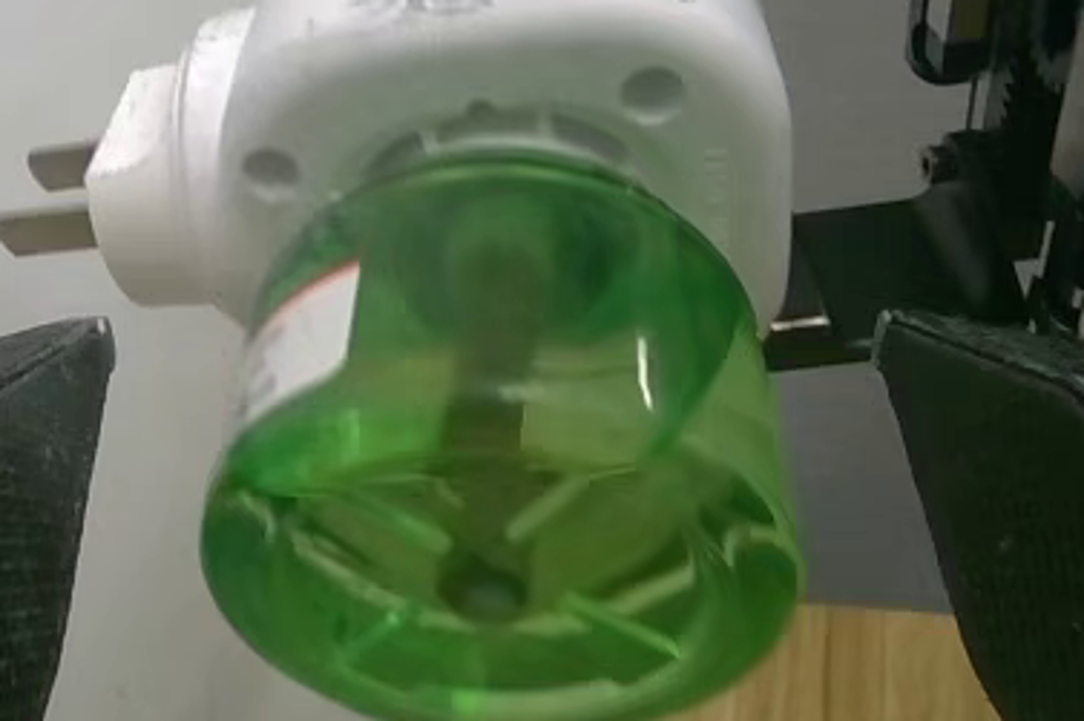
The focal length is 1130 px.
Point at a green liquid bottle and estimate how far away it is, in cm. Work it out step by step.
Position in the image: (498, 498)
Edges: (231, 446), (777, 446)
Size in the image = 777 - 231 = 546 px
Physical size ≈ 3.8 cm
Distance from the camera = focal length × physical size / size in the image = 1130 × 3.8 / 546 = 7.9 cm
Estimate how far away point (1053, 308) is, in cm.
12.0
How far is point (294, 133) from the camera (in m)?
0.089
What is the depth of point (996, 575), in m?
0.083
